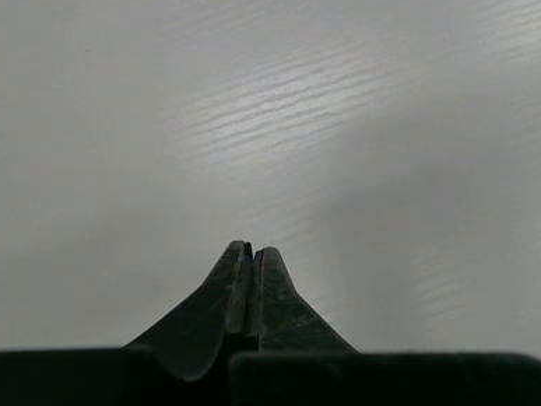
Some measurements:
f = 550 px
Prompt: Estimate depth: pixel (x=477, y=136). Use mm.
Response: about 220 millimeters

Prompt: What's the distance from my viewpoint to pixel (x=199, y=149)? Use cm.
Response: about 24.1 centimeters

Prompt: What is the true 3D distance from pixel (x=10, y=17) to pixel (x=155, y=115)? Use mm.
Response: about 82 millimeters

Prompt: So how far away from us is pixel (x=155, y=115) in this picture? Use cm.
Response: about 24.2 centimeters

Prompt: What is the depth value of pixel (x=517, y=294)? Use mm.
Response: about 226 millimeters

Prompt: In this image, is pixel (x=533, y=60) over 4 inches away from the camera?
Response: yep

